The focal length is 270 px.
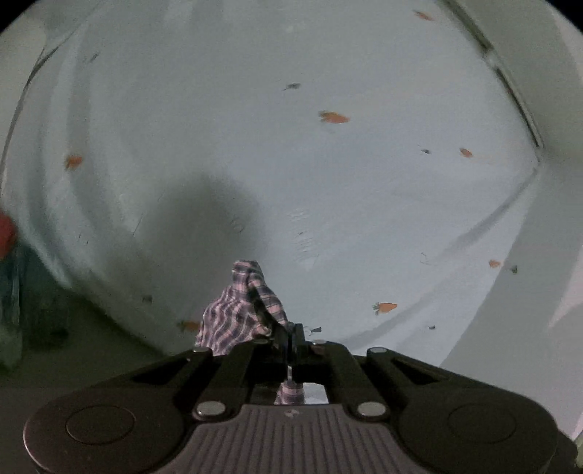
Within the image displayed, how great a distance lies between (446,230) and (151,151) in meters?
0.73

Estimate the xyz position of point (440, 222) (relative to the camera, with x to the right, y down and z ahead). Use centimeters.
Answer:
(38.5, -10.9, 63.7)

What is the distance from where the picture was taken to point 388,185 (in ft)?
1.88

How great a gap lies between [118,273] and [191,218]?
202 mm

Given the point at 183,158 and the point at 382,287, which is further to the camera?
the point at 382,287

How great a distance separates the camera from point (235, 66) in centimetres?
42.9

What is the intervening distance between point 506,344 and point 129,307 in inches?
45.42

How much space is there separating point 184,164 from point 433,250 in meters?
0.62

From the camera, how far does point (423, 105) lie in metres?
0.54

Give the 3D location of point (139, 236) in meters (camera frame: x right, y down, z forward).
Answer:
(-0.306, -0.057, 0.479)

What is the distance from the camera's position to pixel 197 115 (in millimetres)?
443

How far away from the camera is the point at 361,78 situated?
491 mm

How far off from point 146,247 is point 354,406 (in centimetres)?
53.3

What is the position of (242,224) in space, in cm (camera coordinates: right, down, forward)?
(-9.9, -7.9, 52.5)

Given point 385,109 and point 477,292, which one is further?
point 477,292

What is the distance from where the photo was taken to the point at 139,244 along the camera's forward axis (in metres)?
0.48

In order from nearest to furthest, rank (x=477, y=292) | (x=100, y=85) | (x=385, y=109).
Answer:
(x=100, y=85), (x=385, y=109), (x=477, y=292)

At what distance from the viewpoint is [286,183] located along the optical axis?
0.52 m

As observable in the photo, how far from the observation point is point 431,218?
2.051ft

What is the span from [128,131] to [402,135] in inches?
23.33

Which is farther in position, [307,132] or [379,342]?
[379,342]

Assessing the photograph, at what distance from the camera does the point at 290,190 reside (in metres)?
0.53

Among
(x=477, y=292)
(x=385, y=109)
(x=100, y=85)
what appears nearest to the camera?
(x=100, y=85)
